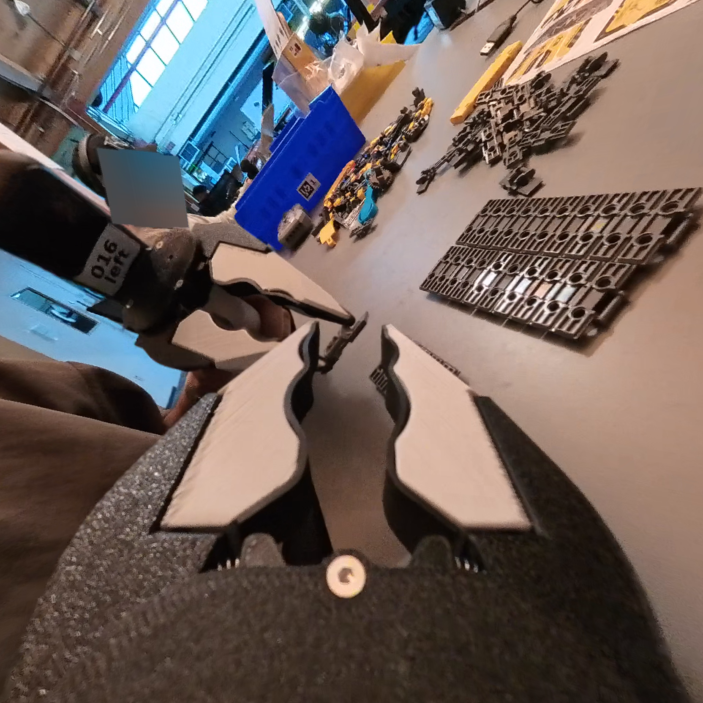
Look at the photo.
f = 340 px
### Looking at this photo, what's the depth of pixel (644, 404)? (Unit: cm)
Maybe 11.6 centimetres.

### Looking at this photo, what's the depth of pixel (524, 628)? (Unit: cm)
Maybe 4.5 centimetres.

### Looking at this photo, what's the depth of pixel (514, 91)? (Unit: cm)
Maybe 28.8 centimetres.

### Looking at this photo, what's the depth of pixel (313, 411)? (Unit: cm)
Maybe 27.1 centimetres.

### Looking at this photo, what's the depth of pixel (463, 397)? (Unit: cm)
Maybe 9.3 centimetres.

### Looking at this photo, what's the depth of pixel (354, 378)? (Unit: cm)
Maybe 25.5 centimetres.

